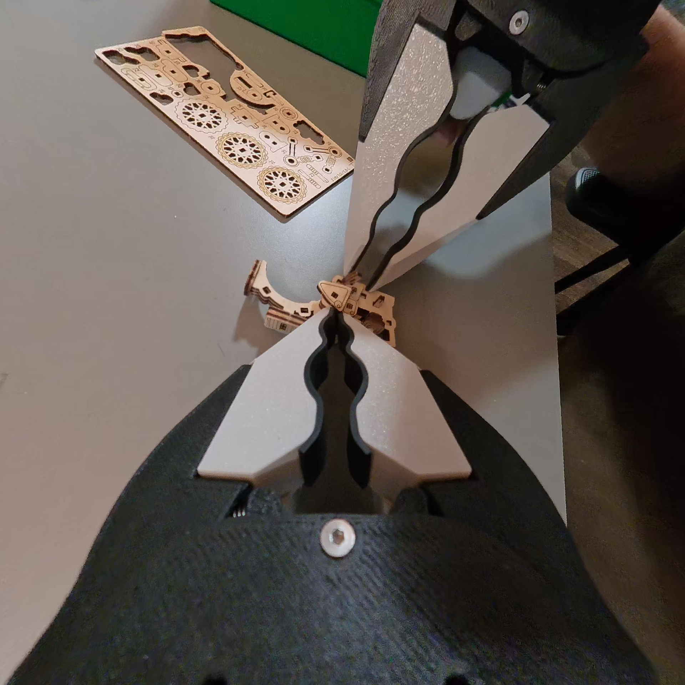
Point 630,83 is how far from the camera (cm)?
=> Its depth is about 20.0 cm.
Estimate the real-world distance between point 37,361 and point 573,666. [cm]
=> 18.8 cm
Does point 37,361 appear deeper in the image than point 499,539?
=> Yes.
